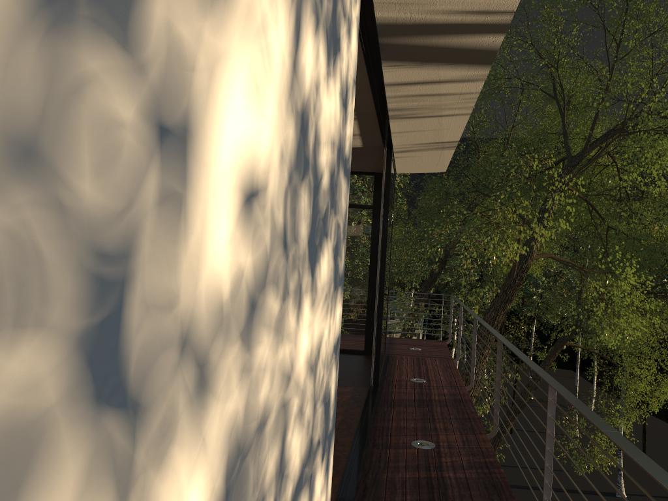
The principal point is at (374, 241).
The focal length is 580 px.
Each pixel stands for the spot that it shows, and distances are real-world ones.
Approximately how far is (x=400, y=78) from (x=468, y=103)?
1.05m

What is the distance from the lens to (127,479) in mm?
194

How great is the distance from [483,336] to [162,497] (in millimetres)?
10611

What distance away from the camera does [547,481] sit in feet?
9.49

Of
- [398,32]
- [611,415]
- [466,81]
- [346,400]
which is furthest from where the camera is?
[611,415]

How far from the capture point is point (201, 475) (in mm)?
269

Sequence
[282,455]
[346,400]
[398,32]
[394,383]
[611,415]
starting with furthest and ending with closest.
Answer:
[611,415], [394,383], [346,400], [398,32], [282,455]

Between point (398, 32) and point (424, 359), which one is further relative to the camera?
point (424, 359)

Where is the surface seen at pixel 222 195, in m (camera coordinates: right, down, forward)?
(-0.07, -0.02, 0.27)

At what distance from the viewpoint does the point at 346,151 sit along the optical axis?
76cm

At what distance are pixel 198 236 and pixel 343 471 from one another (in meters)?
3.63

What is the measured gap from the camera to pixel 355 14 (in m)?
0.78

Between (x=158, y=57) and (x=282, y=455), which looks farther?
(x=282, y=455)

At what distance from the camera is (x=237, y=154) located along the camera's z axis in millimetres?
294

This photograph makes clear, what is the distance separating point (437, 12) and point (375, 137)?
2.73 m

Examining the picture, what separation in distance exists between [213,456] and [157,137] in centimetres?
16

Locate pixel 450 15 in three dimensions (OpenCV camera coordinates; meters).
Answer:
(0.38, -1.12, 2.87)

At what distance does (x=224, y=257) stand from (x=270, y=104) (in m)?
0.12

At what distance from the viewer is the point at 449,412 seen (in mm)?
5095

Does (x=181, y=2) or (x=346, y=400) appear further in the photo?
(x=346, y=400)

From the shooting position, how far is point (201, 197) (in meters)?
0.25

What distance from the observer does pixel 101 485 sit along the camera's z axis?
0.58 ft

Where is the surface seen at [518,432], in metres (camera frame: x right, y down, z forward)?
(10.52, 13.93, 42.19)
